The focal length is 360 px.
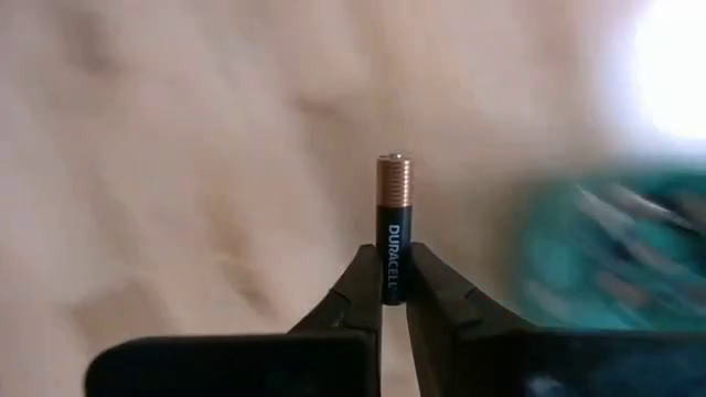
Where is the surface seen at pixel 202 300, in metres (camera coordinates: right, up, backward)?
(-0.077, -0.048, -0.172)

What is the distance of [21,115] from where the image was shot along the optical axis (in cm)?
14.9

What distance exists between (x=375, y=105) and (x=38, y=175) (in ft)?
0.497

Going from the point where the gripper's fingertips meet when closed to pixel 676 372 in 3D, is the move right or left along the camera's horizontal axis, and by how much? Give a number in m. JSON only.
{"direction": "right", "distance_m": 0.021}

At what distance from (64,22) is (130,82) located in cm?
3.2

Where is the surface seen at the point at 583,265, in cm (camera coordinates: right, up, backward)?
(12.8, -3.8, -20.6)

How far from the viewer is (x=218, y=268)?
6.74 inches

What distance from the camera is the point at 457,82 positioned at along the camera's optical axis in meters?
0.179

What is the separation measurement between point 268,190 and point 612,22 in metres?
0.199

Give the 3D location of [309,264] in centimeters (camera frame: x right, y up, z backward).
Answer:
(-2.6, -3.2, -17.9)

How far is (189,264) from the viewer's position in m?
0.169

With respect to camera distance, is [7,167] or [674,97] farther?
[674,97]

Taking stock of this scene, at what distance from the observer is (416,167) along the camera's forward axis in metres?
0.181

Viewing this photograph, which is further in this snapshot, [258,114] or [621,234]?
[621,234]

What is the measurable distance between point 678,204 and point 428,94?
0.169 metres

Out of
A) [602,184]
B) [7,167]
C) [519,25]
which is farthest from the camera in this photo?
[602,184]

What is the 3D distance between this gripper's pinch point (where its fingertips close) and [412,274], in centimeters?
2.2

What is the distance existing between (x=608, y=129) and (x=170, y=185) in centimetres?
22.8

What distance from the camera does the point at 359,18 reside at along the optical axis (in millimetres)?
166

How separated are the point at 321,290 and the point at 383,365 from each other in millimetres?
56

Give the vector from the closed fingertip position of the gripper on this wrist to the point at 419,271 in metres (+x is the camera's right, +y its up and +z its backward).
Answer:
(0.003, 0.002, 0.025)

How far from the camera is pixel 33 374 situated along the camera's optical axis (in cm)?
16.4

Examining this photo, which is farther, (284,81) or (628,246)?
(628,246)

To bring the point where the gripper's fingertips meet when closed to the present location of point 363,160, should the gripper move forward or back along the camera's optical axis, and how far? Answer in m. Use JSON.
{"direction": "forward", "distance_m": 0.067}

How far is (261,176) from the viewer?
169mm

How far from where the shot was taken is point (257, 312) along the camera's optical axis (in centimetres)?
17.8

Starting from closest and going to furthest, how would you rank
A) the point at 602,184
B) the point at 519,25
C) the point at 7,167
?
the point at 7,167
the point at 519,25
the point at 602,184
